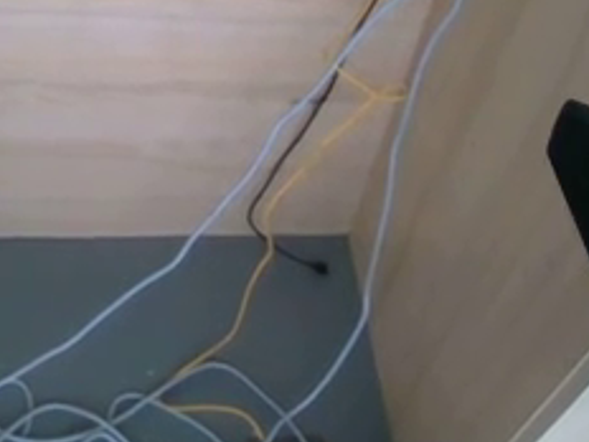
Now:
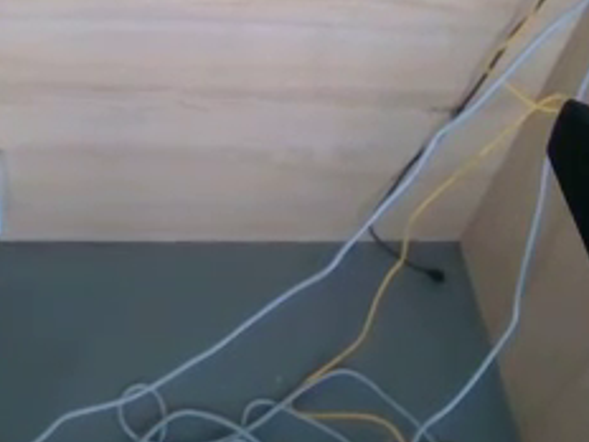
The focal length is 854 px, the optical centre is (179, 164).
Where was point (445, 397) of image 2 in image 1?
[317, 391]
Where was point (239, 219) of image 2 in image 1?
[122, 214]
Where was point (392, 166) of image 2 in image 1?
[266, 159]
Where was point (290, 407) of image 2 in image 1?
[158, 400]
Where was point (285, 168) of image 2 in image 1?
[158, 162]
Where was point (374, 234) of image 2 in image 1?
[254, 228]
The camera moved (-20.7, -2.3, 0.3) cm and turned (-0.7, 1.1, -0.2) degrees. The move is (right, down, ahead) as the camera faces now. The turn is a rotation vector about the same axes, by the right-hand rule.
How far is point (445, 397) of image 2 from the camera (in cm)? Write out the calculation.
Match in image 1: (317, 391)
Lens distortion: small
With the camera's turn undone = (317, 391) rotated by (0.7, -1.1, 0.2) degrees = (299, 380)
Disparity in x = 299 − 445 = -146 px
Pixels from centre = 299 − 179 = 120 px
Depth = (focal length × move right − pixels from centre × move ahead) ÷ disparity = (854 × (-20.7) − 120 × 0.3) ÷ (-146) = (-17677.8 − 36) ÷ (-146) = -17713.8 ÷ (-146) = 121.3 cm
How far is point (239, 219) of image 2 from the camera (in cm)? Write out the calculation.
Match in image 1: (122, 214)
Lens distortion: small
With the camera's turn undone = (122, 214) rotated by (0.7, -1.1, 0.2) degrees = (105, 203)
Disparity in x = 105 − 239 = -134 px
Pixels from centre = 105 − 179 = -74 px
Depth = (focal length × move right − pixels from centre × move ahead) ÷ disparity = (854 × (-20.7) − (-74) × 0.3) ÷ (-134) = (-17677.8 − (-22.2)) ÷ (-134) = -17655.6 ÷ (-134) = 131.8 cm
